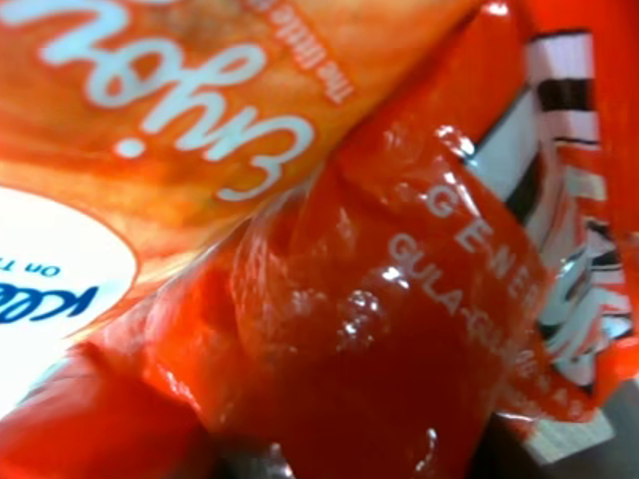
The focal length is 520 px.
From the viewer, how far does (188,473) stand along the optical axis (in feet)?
0.219

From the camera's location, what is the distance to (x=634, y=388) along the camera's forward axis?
11.8 cm

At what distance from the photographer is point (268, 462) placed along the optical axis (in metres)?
0.071

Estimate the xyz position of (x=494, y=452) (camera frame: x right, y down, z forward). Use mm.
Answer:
(23, 28, 67)

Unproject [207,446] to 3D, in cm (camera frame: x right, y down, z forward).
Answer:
(-1.5, 2.8, 7.3)

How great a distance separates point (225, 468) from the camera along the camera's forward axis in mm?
68

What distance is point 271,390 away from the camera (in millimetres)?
72

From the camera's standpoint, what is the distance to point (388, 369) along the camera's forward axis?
0.230 feet

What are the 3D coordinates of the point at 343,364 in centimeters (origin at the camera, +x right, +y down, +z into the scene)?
(0.3, 1.7, 7.0)

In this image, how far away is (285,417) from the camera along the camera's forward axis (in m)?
0.071

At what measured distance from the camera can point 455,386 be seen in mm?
71

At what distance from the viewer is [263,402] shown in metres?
0.072
